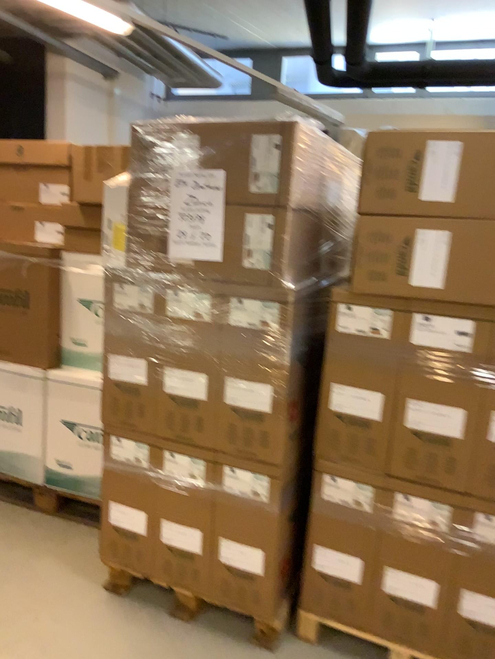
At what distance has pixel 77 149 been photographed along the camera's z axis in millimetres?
2578

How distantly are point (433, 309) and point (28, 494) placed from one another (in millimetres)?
2325

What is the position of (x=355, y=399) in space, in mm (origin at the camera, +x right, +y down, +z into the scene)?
(378, 266, 1898)

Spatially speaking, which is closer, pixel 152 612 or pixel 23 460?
pixel 152 612

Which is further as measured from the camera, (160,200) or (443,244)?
(160,200)

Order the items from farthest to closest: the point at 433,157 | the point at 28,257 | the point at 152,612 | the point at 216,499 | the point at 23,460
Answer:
1. the point at 23,460
2. the point at 28,257
3. the point at 152,612
4. the point at 216,499
5. the point at 433,157

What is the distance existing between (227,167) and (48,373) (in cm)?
153

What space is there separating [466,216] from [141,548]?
175 centimetres

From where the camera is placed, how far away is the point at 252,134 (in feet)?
5.75

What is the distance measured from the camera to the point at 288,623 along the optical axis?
7.21 feet

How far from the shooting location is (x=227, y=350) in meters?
1.90

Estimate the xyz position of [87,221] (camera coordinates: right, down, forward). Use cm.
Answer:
(-77, -49, 265)

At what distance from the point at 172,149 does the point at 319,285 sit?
0.72 metres

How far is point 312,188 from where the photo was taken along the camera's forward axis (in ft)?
6.56

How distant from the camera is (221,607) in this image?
221 cm

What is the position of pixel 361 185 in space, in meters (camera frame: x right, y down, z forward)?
(0.37, -0.44, 1.77)

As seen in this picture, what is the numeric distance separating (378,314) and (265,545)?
0.94 m

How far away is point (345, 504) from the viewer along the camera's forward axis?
6.45ft

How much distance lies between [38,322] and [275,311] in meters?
1.49

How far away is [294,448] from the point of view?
85.2 inches

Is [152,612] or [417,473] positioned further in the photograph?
[152,612]

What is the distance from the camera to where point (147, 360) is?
204 centimetres

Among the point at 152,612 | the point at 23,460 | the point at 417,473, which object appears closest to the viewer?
the point at 417,473
